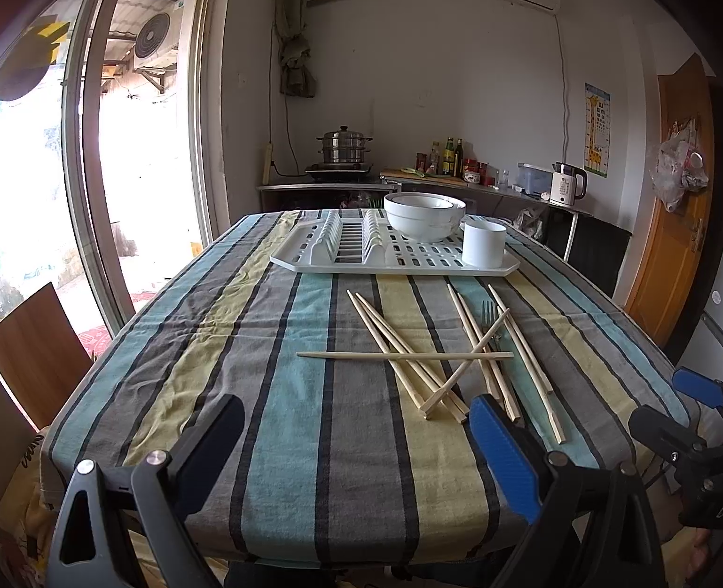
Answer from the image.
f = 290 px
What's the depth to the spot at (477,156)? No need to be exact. 159 centimeters
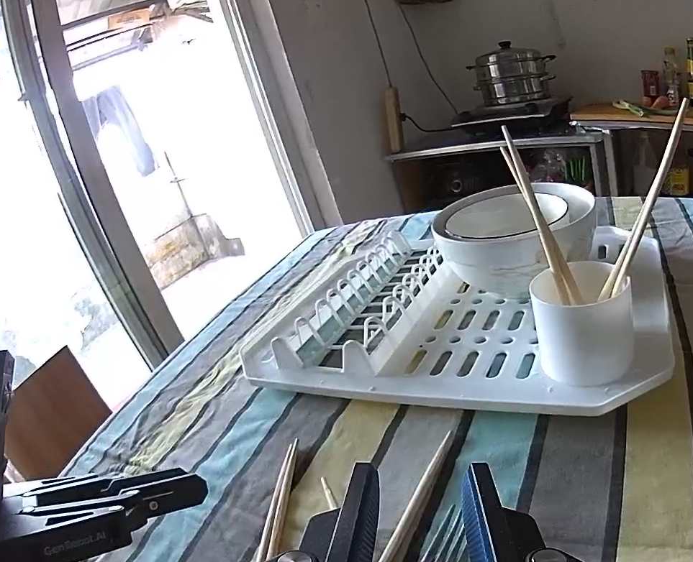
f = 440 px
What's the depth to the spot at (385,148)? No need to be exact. 151 centimeters
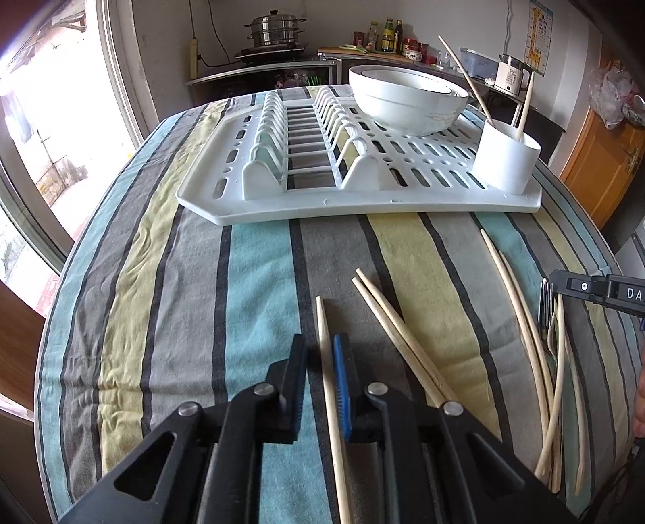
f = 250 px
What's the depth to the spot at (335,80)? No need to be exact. 88 centimeters
